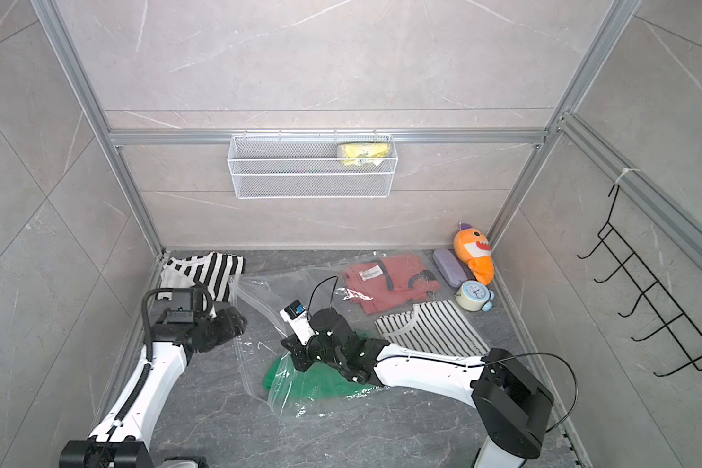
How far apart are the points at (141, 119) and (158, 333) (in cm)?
64.2
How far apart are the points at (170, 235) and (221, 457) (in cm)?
77.3
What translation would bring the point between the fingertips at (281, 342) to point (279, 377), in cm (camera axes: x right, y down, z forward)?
-0.4, 8.4, -0.3
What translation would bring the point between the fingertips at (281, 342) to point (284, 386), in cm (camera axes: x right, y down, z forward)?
0.8, 10.1, -1.7
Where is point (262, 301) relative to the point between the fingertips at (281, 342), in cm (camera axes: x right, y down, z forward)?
-5.3, -9.6, 5.5
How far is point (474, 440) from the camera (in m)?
0.82
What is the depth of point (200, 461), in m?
0.67
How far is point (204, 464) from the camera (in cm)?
68.9
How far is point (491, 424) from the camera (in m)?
0.47
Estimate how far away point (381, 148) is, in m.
0.85
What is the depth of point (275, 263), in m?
1.19
